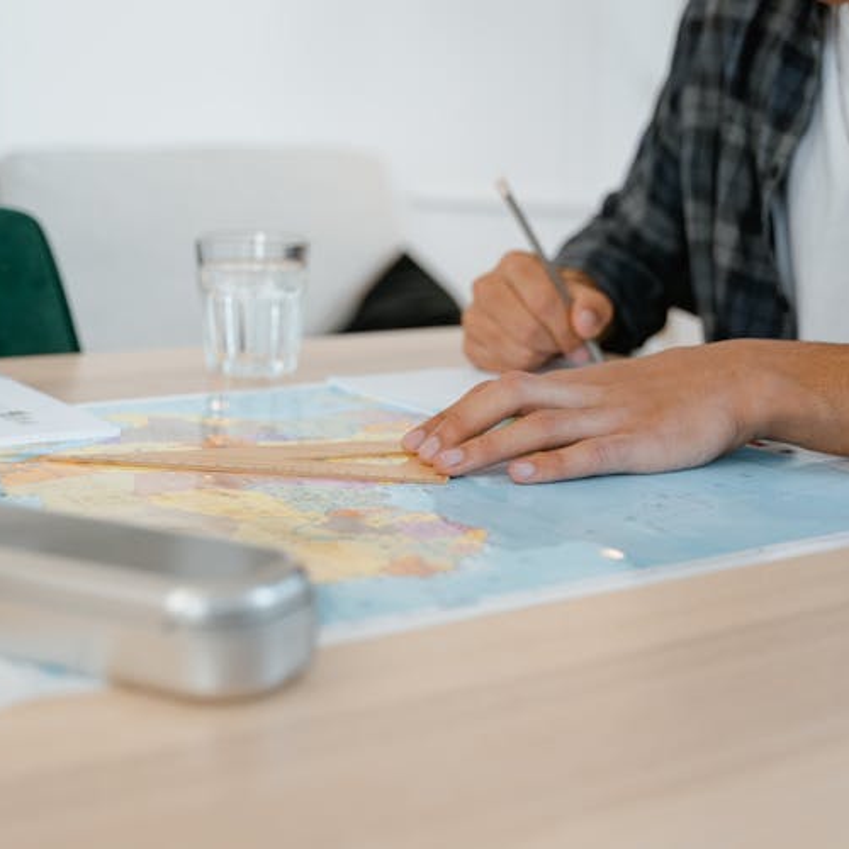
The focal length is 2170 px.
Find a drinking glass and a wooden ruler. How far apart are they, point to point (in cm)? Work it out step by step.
Drinking glass: pixel (252, 301), depth ≈ 131.8 cm
Wooden ruler: pixel (277, 461), depth ≈ 98.8 cm
Gap in the image plane ≈ 9.8 cm
Depth gap = 131.8 − 98.8 = 33.0 cm
Distance = √(gap in the image plane² + depth gap²) = √(9.8² + 33.0²) = 34.4 cm
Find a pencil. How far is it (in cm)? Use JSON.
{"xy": [545, 262], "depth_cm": 132.7}
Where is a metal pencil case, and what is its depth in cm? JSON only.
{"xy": [51, 586], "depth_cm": 73.5}
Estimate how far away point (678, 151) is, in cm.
155.9
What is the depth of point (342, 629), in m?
0.791
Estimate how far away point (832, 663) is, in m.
0.780
